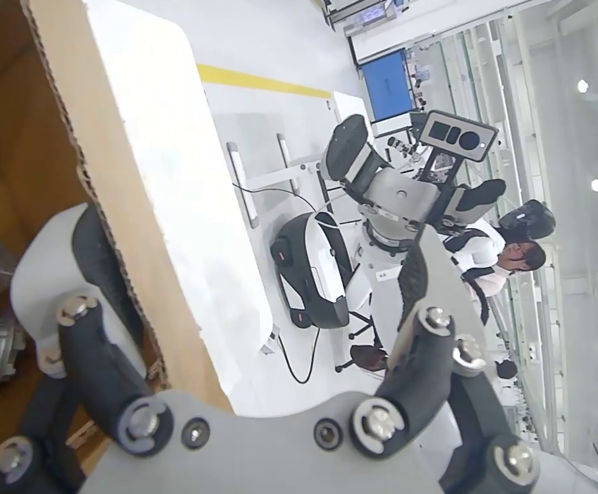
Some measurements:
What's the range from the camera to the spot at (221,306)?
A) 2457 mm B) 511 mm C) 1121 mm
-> B) 511 mm
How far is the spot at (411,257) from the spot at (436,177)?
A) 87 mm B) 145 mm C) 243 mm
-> C) 243 mm
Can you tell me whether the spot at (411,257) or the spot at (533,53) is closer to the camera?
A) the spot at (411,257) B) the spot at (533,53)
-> A) the spot at (411,257)
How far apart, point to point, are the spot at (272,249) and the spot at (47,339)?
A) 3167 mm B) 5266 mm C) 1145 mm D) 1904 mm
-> D) 1904 mm
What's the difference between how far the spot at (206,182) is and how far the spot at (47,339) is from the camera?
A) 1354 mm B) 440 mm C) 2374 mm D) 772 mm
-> B) 440 mm
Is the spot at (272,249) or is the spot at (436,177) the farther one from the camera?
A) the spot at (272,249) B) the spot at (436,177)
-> A) the spot at (272,249)
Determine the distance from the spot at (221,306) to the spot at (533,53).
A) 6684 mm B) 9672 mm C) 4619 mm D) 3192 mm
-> A) 6684 mm
